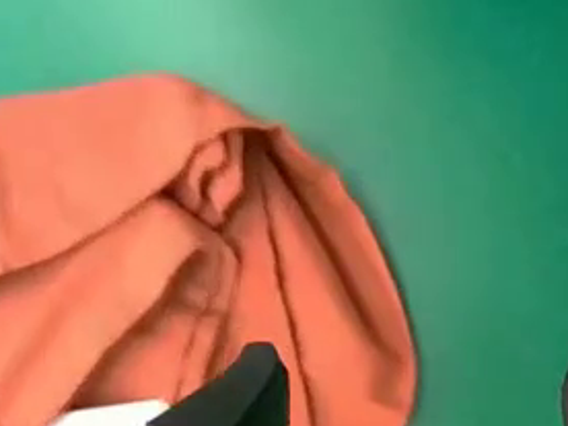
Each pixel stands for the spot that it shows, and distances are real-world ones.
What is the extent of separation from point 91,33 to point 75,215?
0.093 meters

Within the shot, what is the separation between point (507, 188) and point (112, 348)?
15.6 centimetres

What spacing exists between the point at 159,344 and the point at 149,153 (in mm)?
72

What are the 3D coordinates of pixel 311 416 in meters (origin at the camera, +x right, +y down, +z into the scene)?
(0.010, 0.074, 0.236)

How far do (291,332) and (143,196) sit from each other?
0.241ft

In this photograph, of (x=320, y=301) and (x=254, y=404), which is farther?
(x=320, y=301)

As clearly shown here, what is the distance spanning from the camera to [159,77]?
28.2cm

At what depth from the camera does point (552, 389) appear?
0.223 metres

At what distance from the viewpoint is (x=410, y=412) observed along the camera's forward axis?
0.766 feet

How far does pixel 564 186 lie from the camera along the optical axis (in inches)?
9.44

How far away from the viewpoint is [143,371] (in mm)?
242

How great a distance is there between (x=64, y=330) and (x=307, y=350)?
0.088 m

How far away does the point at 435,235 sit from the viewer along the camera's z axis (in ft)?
0.812

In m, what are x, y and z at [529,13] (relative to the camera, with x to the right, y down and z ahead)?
(0.097, -0.079, 0.260)

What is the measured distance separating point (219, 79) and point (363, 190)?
0.258ft

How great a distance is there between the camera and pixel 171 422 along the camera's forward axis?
0.076m

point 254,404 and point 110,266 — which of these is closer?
point 254,404

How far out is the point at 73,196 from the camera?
0.858 feet

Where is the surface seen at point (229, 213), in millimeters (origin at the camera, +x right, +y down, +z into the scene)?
(-19, 0, 249)

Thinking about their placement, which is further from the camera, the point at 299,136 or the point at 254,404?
the point at 299,136

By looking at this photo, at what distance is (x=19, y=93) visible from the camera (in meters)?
0.308
